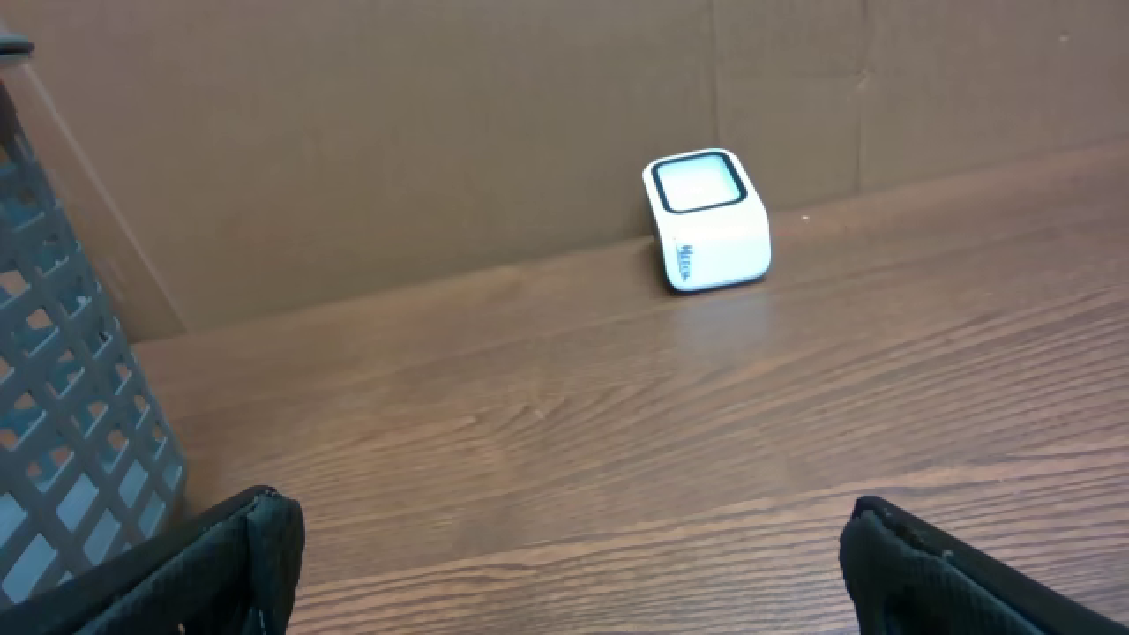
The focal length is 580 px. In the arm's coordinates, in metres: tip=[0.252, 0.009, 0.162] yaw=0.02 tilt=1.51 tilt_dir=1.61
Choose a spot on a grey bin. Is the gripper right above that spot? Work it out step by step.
Grey bin: pixel (92, 452)
Going straight down, the gripper lands: below the image
Offset right in the image ≈ -0.242 m
Offset up in the image ≈ 0.135 m
Image right, in the arm's axes = (cos(yaw), sin(yaw)) = (cos(0.02), sin(0.02)) = (1.000, 0.020)
Image up, in the arm's axes = (-sin(yaw), cos(yaw)) = (-0.020, 1.000)
Move = offset right × image right + offset up × image up = -0.242 × (1.000, 0.020) + 0.135 × (-0.020, 1.000) = (-0.245, 0.130) m
New position = tip + move = (0.252, 0.009) + (-0.245, 0.130) = (0.007, 0.139) m
Distance to move = √((-0.245)² + 0.130²) = 0.277 m
Lined up (within 0.02 m)? 0.277 ≥ 0.02, so no
